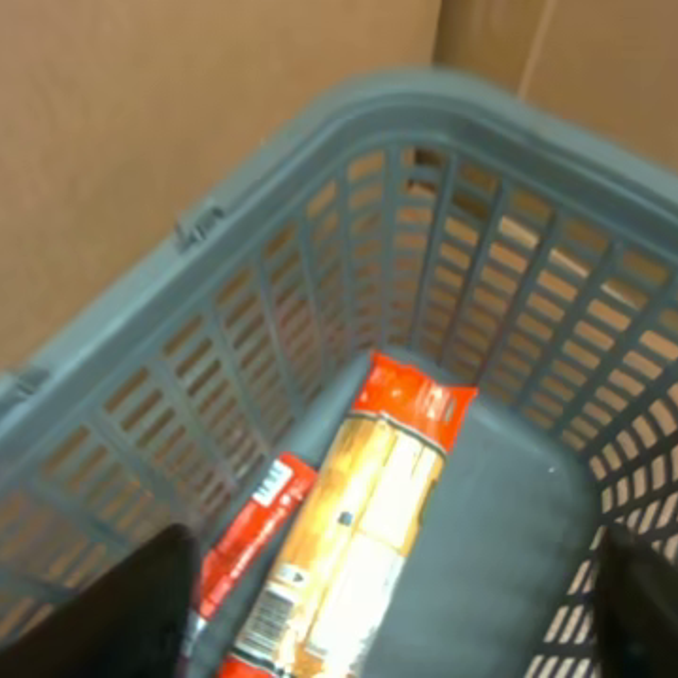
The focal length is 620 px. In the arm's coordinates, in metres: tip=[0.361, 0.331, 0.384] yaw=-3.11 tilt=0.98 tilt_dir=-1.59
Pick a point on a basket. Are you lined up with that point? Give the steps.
Basket: pixel (439, 233)
Going straight down, the gripper lands at: (339, 658)
Offset right in the picture: about 0.052 m
Offset up in the picture: about 0.241 m
Picture right, in the arm's axes = (cos(yaw), sin(yaw)) = (cos(-3.11), sin(-3.11)) = (-1.000, -0.032)
Picture up, in the arm's axes = (-sin(yaw), cos(yaw)) = (0.032, -1.000)
Move = offset right * picture right + offset up * picture up = 0.052 * (-1.000, -0.032) + 0.241 * (0.032, -1.000) = (-0.044, -0.243) m
New position = tip + move = (0.361, 0.331) + (-0.044, -0.243) = (0.317, 0.088) m
Length of the move = sqrt((-0.044)^2 + (-0.243)^2) = 0.247 m
Lined up (within 0.02 m)? 0.247 >= 0.02, so no
